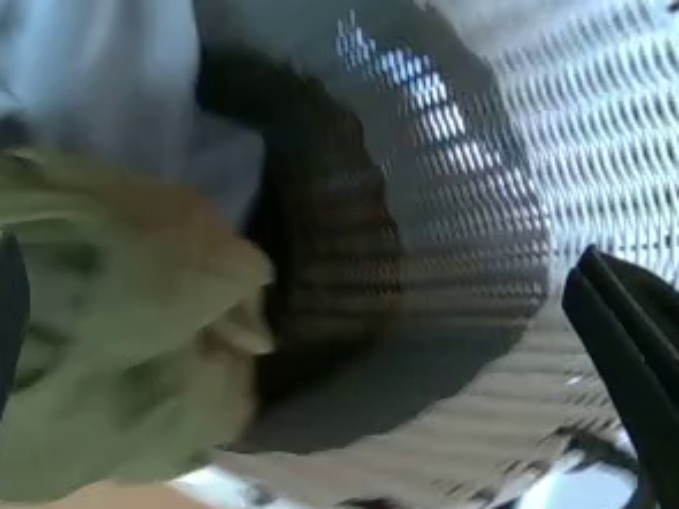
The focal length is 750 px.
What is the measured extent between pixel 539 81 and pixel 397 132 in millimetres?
135

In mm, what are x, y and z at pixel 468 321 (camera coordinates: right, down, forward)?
(104, 56, 631)

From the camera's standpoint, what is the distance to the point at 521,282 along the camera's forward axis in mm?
612

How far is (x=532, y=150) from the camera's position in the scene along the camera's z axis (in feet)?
1.974

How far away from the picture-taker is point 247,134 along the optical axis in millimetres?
708

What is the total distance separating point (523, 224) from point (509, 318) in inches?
2.97

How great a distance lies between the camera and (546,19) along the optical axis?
0.545 meters

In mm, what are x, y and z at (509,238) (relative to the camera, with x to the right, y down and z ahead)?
(135, -12, 626)

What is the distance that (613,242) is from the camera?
22.32 inches

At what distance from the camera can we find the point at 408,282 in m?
0.689

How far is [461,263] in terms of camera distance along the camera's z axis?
0.654 meters

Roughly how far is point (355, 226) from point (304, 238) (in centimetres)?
5.6

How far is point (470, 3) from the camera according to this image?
56.8 centimetres

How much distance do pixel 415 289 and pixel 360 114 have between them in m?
0.162

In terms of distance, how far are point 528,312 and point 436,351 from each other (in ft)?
0.253

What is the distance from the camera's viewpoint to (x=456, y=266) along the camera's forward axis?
2.151 feet

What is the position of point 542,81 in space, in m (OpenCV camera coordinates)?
(0.145, -0.124, 0.575)
